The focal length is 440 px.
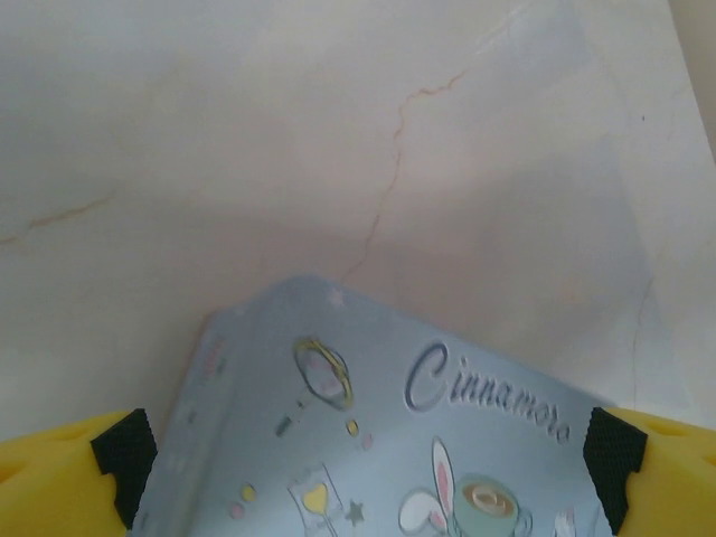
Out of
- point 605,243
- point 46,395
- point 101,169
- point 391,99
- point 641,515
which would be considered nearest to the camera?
point 641,515

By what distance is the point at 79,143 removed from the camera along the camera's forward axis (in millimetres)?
163

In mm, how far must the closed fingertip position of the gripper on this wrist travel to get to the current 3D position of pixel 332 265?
124

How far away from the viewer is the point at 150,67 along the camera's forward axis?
7.14 inches

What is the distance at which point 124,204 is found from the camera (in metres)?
0.167

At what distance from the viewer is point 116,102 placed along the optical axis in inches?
6.77

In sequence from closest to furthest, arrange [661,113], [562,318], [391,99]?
[391,99] → [562,318] → [661,113]

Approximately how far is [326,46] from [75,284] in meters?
0.168

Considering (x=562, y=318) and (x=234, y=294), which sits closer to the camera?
(x=234, y=294)

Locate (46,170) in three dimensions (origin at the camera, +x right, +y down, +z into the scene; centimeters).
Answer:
(-11.2, -3.4, 15.5)

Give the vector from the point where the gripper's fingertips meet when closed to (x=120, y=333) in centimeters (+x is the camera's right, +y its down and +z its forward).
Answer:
(-8.9, -1.0, 6.5)

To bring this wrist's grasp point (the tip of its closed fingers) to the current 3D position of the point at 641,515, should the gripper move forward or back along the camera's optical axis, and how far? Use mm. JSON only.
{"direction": "back", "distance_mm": 17}

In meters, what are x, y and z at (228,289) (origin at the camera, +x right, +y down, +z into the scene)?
(-0.054, 0.010, 0.183)

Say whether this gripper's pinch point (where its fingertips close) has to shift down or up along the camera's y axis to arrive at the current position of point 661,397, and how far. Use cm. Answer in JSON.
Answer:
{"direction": "down", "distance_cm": 7.3}

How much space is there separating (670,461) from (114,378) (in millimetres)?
162

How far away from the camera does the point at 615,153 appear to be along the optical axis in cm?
38.7

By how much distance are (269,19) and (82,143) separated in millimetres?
110

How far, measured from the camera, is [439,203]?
0.257 m

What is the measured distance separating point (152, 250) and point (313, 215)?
74 millimetres

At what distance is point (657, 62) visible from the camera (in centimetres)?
47.4

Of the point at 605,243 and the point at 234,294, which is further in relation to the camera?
the point at 605,243

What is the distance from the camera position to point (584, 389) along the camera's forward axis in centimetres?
30.1

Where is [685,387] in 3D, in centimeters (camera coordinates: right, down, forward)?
(28.3, 10.6, 37.8)

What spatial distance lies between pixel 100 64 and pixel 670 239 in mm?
471

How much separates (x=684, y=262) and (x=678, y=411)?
14.5cm

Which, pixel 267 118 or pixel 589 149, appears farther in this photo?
pixel 589 149

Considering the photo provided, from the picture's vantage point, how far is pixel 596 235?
344 mm
